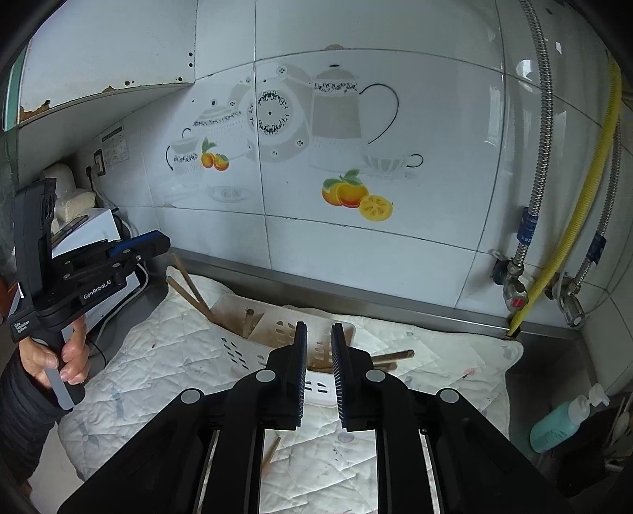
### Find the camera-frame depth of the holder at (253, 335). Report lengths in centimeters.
30.1 centimeters

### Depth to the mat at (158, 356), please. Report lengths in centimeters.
39.6 centimeters

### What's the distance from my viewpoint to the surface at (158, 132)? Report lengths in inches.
14.2 inches

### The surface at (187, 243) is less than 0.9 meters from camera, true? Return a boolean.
true

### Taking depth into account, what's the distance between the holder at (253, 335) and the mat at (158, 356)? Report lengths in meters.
0.271 meters

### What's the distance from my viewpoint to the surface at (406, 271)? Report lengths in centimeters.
35.2 centimeters

